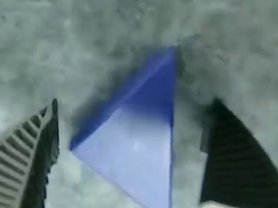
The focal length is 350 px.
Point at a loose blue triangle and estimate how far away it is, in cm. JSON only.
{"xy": [136, 142], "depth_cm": 12.0}
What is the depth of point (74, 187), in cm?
14.3
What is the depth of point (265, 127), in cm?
13.0
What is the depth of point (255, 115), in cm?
12.8
